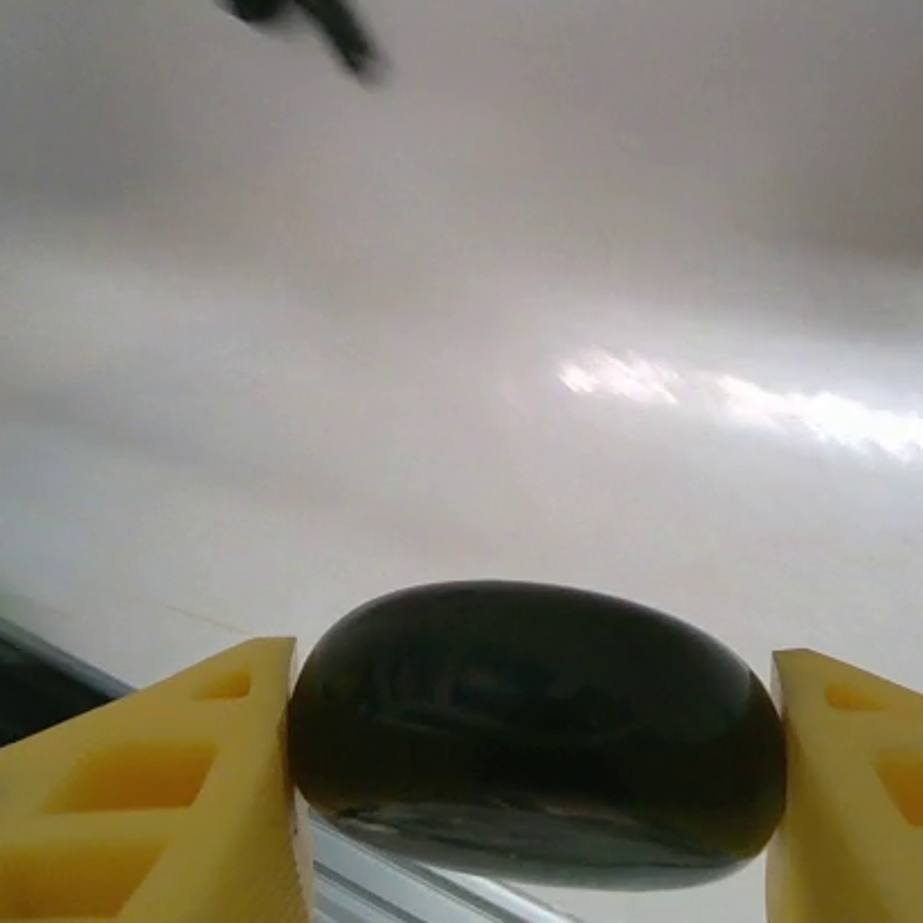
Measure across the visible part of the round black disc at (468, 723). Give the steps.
True size ≈ 4.4 cm
Edge pixels: (292, 701), (785, 765)
Apparent size = √((785 − 292)² + (765 − 701)²) = 497 px
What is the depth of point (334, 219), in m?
0.188
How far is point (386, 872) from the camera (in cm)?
29.3
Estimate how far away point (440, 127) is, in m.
0.165
